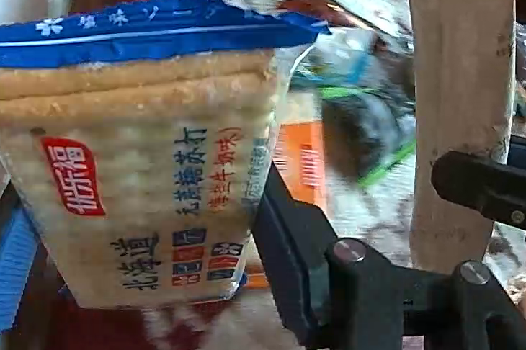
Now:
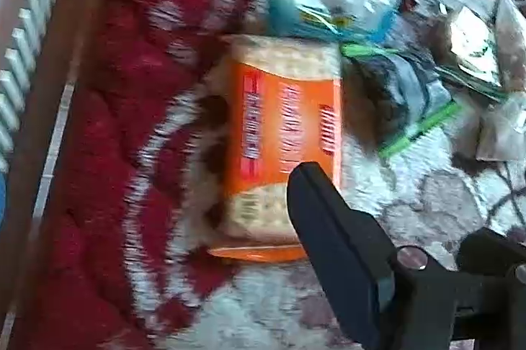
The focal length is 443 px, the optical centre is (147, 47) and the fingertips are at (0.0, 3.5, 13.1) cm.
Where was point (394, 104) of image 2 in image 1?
[369, 139]
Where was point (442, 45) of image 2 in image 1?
[412, 80]
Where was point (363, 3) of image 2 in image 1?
[337, 52]
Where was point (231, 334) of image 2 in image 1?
out of view
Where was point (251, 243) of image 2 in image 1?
[248, 271]
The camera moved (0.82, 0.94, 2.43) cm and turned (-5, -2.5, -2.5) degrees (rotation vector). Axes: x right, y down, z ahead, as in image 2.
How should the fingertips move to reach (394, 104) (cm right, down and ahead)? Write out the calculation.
In image 1: (369, 139)
Lens distortion: too large to triangulate
Depth ≈ 20.8 cm
Right of the camera ≈ 13.1 cm
Down from the camera ≈ 3.0 cm
From the fingertips = (right, down, depth) - fingertips = (13.1, 3.0, 20.8) - (0.0, 3.5, 13.1) = (13.1, -0.5, 7.7) cm
Is that point where the fingertips would close? no
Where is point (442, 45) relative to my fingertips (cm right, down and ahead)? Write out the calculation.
In image 1: (412, 80)
Lens distortion: too large to triangulate
Depth ≈ 22.7 cm
Right of the camera ≈ 18.0 cm
Down from the camera ≈ -0.1 cm
From the fingertips = (right, down, depth) - fingertips = (18.0, -0.1, 22.7) - (0.0, 3.5, 13.1) = (18.0, -3.6, 9.6) cm
Is that point where the fingertips would close? no
